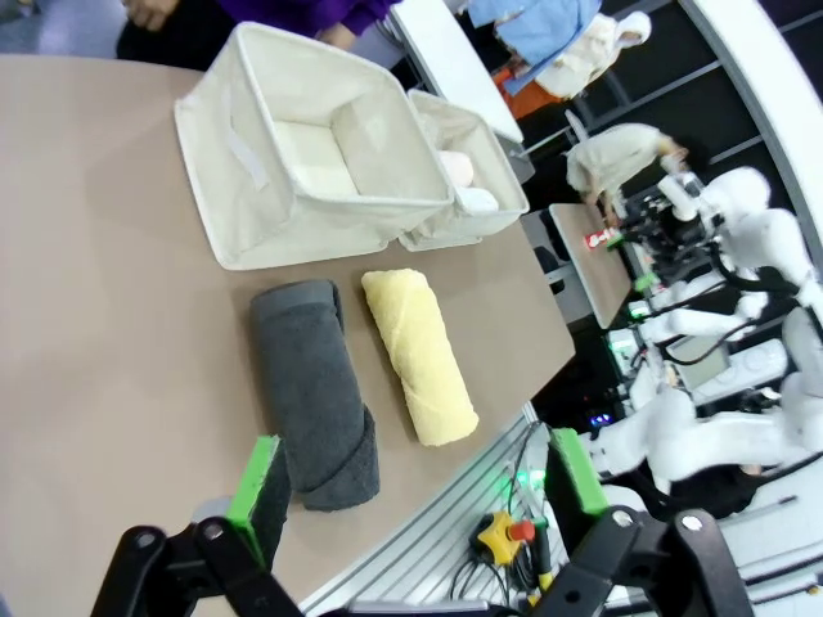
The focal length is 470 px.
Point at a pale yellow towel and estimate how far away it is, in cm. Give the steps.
Location: (418, 352)
Edge pixels: (390, 270), (454, 441)
Size in the image = √((454 - 390)² + (441 - 270)²) = 183 px
Physical size ≈ 21.5 cm
Distance = focal length × physical size / size in the image = 470 × 21.5 / 183 = 55.2 cm
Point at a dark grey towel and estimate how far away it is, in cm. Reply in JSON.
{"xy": [315, 393], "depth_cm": 38.8}
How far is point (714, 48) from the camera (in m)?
3.061
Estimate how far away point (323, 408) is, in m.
0.386
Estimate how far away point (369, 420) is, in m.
0.416
